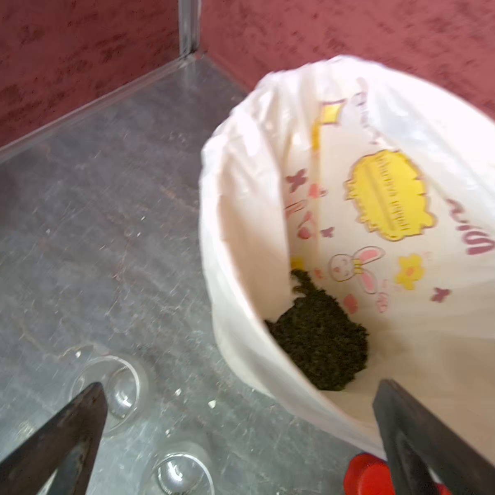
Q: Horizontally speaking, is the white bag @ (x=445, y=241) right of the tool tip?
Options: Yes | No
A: Yes
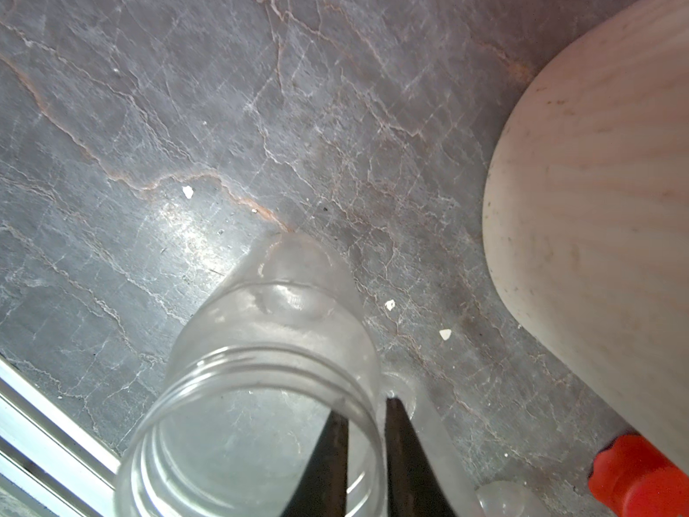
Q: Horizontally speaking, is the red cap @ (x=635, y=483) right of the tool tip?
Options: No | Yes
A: Yes
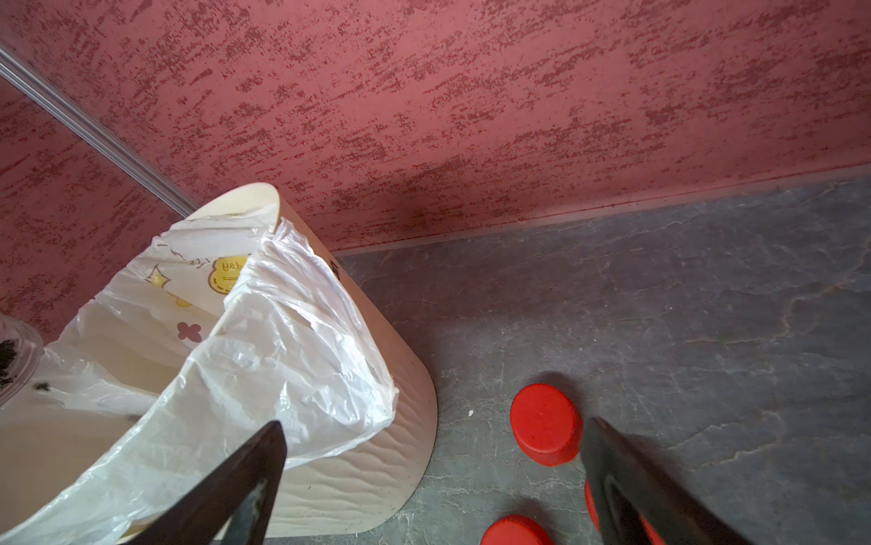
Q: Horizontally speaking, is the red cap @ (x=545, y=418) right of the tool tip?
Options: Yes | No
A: Yes
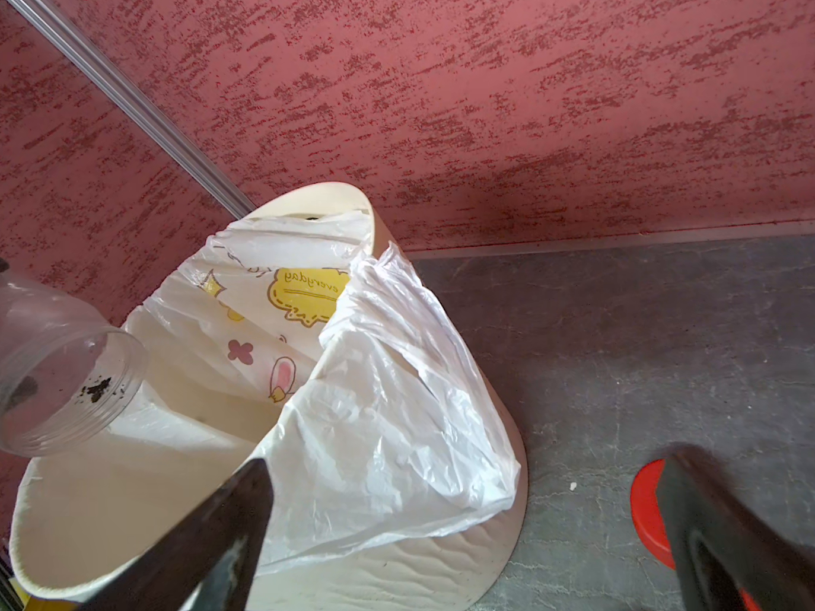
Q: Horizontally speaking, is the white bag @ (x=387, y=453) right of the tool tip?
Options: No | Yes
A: No
